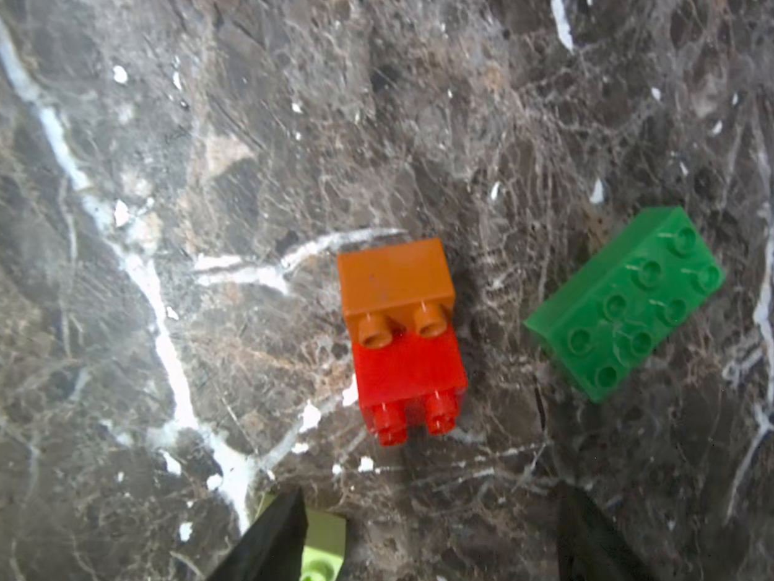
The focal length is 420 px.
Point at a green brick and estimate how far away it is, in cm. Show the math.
Location: (653, 274)
Endpoints: (557, 366), (699, 235)
Size in the image = √((699 − 557)² + (366 − 235)²) = 193 px
Physical size ≈ 6.4 cm
Depth = focal length × physical size ÷ size in the image = 420 × 6.4 ÷ 193 = 13.9 cm
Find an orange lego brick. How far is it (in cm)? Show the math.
Location: (397, 284)
Endpoints: (342, 303), (452, 285)
Size in the image = √((452 − 342)² + (303 − 285)²) = 111 px
Physical size ≈ 3.1 cm
Depth = focal length × physical size ÷ size in the image = 420 × 3.1 ÷ 111 = 11.7 cm
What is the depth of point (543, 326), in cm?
14.6
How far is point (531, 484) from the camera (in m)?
0.169
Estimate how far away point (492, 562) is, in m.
0.170
